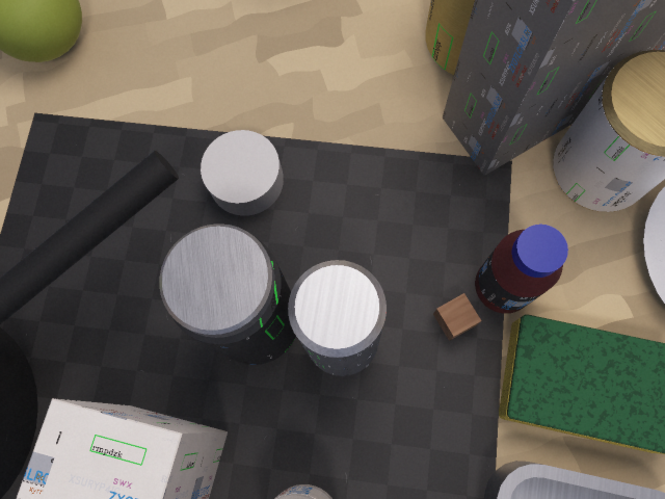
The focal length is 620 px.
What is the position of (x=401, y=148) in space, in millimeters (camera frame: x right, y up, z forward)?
(56, 82, 500)

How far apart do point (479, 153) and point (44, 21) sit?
350 millimetres

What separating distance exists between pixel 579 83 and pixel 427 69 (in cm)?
14.2

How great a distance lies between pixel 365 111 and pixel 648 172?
0.714 ft

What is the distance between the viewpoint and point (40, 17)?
1.564 ft

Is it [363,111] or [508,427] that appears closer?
[508,427]

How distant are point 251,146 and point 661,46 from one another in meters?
0.304

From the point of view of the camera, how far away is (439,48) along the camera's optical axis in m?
0.495

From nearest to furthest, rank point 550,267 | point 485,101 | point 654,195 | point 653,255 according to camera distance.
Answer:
point 550,267 < point 485,101 < point 653,255 < point 654,195

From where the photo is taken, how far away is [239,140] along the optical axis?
1.556 ft

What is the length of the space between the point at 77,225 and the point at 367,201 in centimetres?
21.6

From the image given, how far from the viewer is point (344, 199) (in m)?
0.489

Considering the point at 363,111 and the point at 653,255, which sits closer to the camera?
the point at 653,255

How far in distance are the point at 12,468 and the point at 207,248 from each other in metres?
0.237

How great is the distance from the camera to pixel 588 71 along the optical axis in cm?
39.8

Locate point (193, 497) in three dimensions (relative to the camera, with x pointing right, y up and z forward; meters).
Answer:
(-0.086, -0.154, 0.386)

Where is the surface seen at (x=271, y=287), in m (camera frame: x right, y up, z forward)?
(-0.032, -0.020, 0.329)

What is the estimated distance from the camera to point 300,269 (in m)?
0.475

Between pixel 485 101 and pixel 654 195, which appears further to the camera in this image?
pixel 654 195

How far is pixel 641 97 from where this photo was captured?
0.384 m

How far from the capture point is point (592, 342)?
42.0 centimetres

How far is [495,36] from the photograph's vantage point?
0.367m

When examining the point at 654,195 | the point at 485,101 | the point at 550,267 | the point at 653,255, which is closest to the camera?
the point at 550,267
